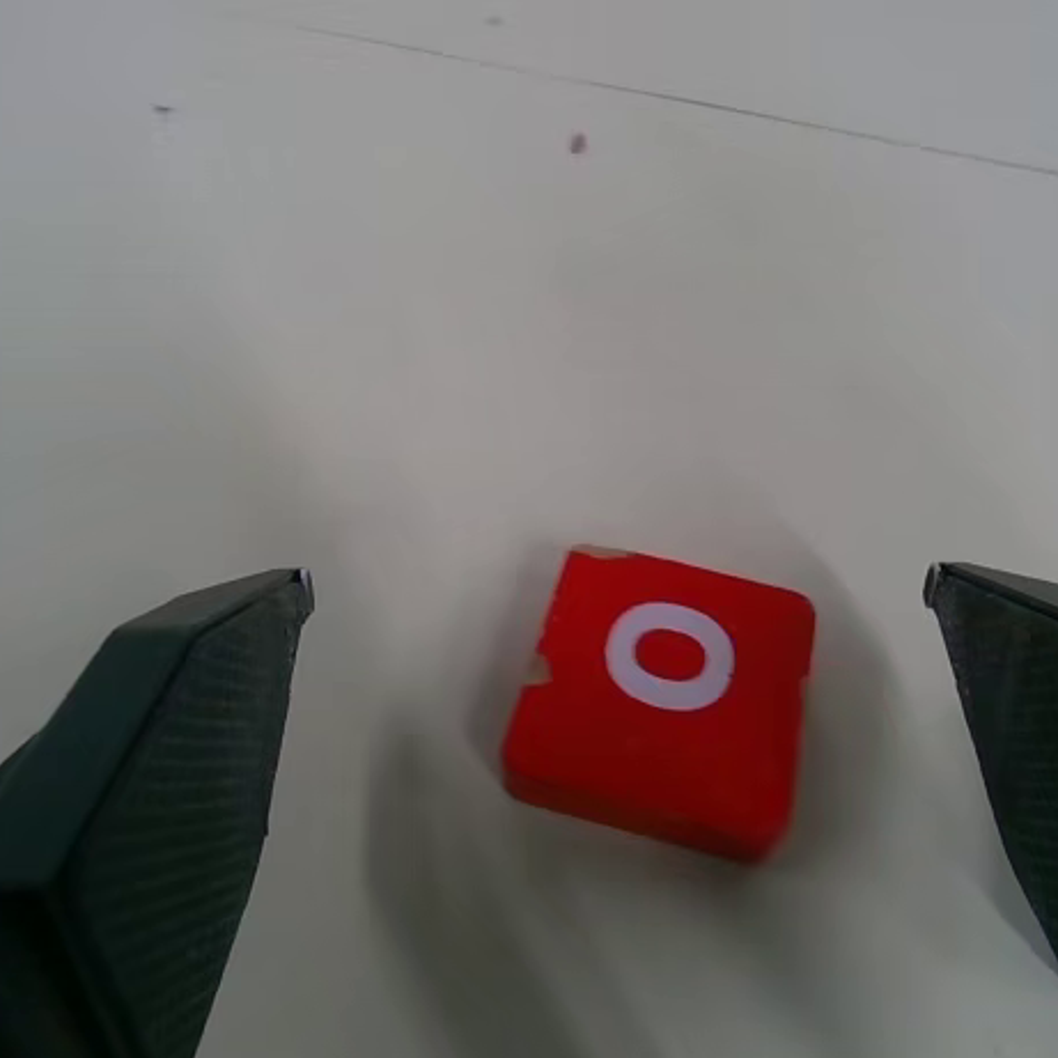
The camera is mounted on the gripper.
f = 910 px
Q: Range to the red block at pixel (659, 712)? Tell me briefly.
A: The distance from the camera to the red block at pixel (659, 712) is 10cm.
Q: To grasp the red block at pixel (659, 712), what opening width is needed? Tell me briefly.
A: The true width of the red block at pixel (659, 712) is 3cm.
